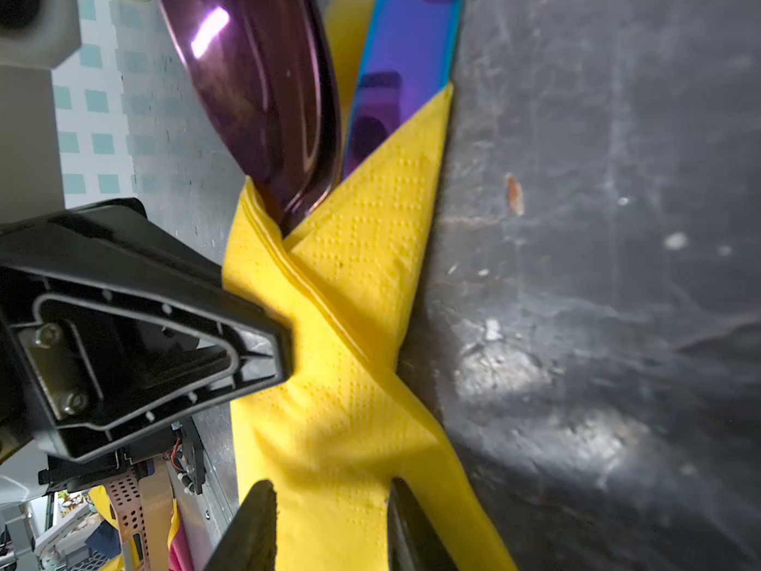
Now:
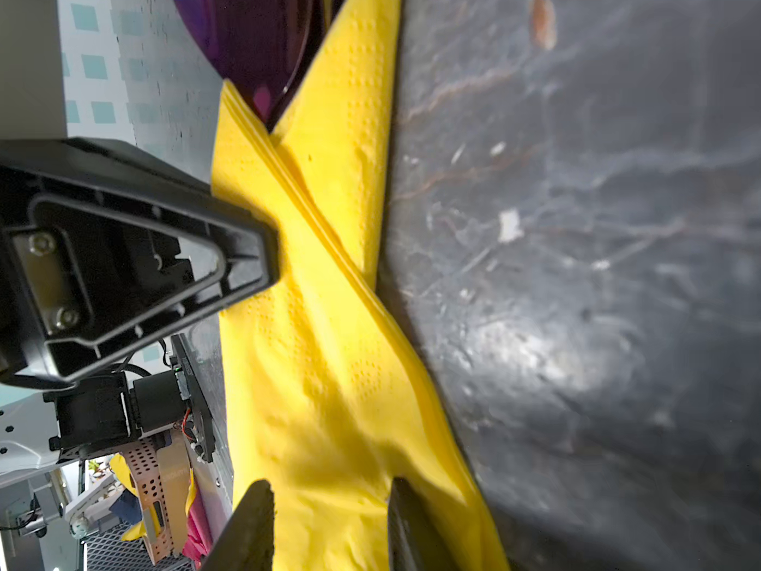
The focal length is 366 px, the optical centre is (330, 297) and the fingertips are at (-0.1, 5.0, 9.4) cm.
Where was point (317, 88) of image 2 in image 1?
[357, 206]
